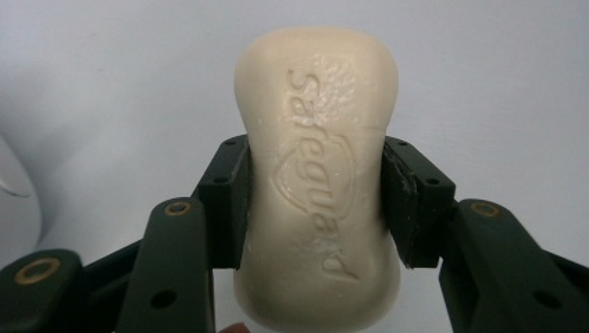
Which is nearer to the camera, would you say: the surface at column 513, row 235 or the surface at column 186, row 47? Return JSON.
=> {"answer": "surface at column 513, row 235"}
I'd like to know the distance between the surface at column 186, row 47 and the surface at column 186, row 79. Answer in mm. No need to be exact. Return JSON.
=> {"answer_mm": 20}
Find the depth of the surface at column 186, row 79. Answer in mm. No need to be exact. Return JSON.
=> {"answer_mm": 172}
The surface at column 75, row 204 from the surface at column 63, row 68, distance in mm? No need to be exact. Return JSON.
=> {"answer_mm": 77}
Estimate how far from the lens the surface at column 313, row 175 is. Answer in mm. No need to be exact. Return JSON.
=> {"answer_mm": 75}
